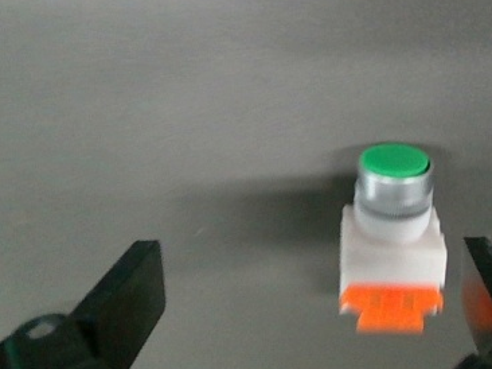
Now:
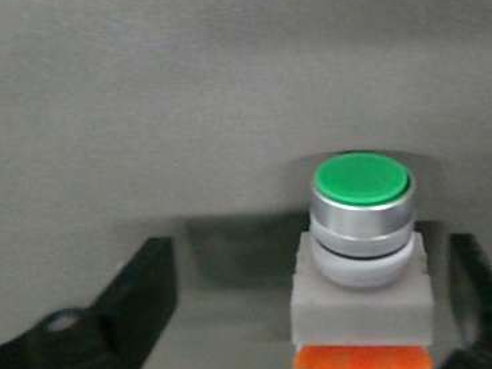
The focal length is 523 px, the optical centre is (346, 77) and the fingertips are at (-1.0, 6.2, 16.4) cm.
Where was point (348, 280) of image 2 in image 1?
[382, 235]
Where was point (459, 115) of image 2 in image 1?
[466, 116]
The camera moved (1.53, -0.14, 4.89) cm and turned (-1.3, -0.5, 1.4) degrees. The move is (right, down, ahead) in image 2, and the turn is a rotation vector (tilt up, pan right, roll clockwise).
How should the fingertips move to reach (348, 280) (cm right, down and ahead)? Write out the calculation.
Match in image 1: (382, 235)
Lens distortion: small
Without the rotation = (382, 235) rotated by (1.3, 0.5, -1.4) degrees = (390, 221)
Parallax in y = 221 - 280 = -59 px
Pixels from centre = 221 - 77 = 144 px
Depth = (focal length * move down - pixels from centre * move ahead) / parallax = (523 * (-0.14) - 144 * 4.89) / (-59) = (-73.22 - 704.16) / (-59) = -777.38 / (-59) = 13.2 cm
Right of the camera = (x - centre x) * depth / focal length = (348 - 346) * 13.2 / 523 = 0.1 cm
Down from the camera = (y - centre y) * depth / focal length = (280 - 77) * 13.2 / 523 = 5.1 cm
From the fingertips = (right, down, depth) - fingertips = (0.1, 5.1, 13.2) - (-1.0, 6.2, 16.4) = (1.1, -1.1, -3.2) cm
Would the fingertips close on that exact spot? maybe
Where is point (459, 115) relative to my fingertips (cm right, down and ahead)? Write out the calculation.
Match in image 1: (466, 116)
Lens distortion: small
Without the rotation = (466, 116) rotated by (1.3, 0.5, -1.4) degrees = (471, 101)
Parallax in y = 101 - 115 = -14 px
Pixels from centre = 101 - 77 = 24 px
Depth = (focal length * move down - pixels from centre * move ahead) / parallax = (523 * (-0.14) - 24 * 4.89) / (-14) = (-73.22 - 117.36) / (-14) = -190.58 / (-14) = 13.6 cm
Right of the camera = (x - centre x) * depth / focal length = (459 - 346) * 13.6 / 523 = 2.9 cm
Down from the camera = (y - centre y) * depth / focal length = (115 - 77) * 13.6 / 523 = 1.0 cm
From the fingertips = (right, down, depth) - fingertips = (2.9, 1.0, 13.6) - (-1.0, 6.2, 16.4) = (3.9, -5.2, -2.8) cm
Would the fingertips close on that exact spot? no
